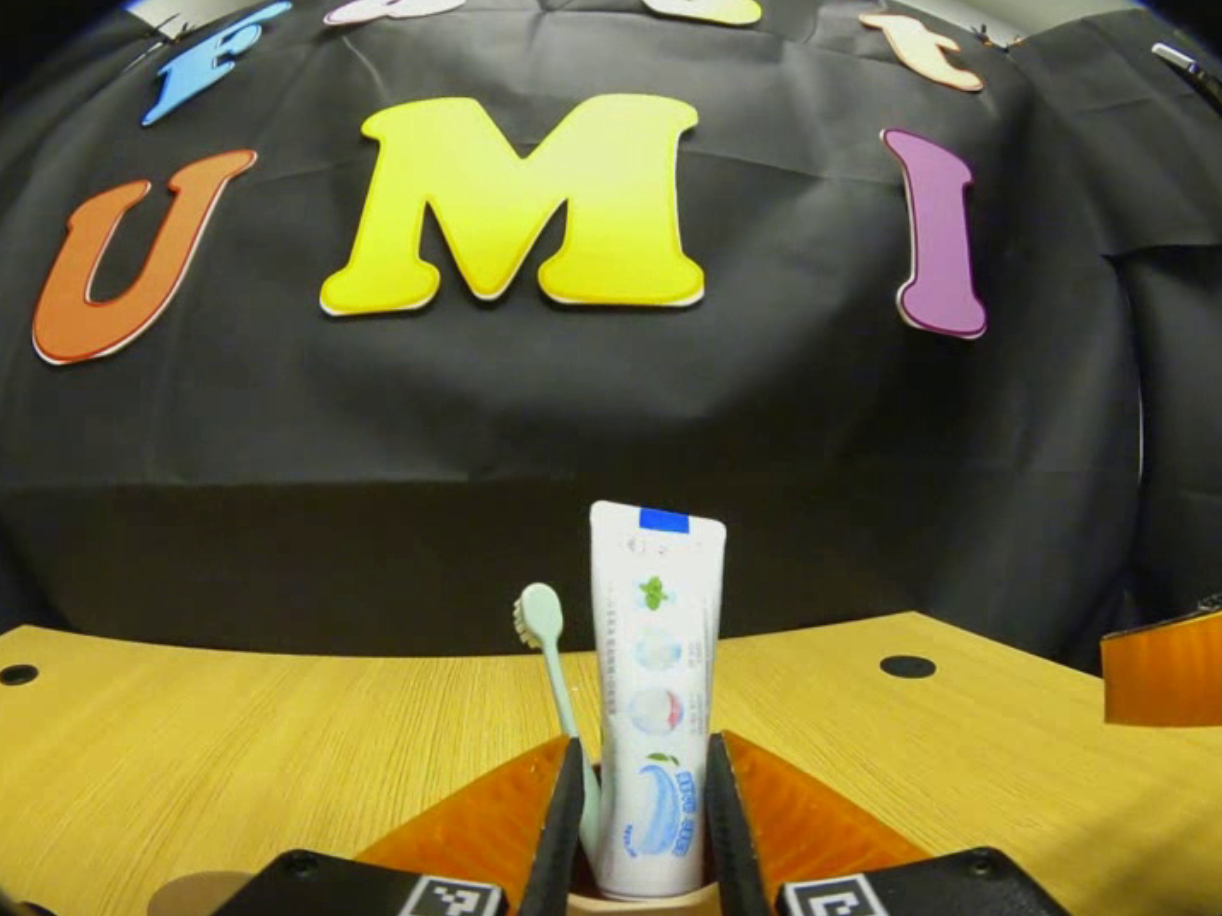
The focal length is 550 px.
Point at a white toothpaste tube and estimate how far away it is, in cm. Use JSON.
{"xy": [655, 650], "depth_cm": 12.4}
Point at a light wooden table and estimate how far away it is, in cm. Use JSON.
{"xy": [250, 735], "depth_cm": 25.0}
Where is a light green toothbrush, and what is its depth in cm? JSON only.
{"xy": [542, 631], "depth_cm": 18.2}
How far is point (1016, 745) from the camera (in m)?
0.290
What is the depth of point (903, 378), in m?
0.505
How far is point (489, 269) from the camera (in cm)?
40.4
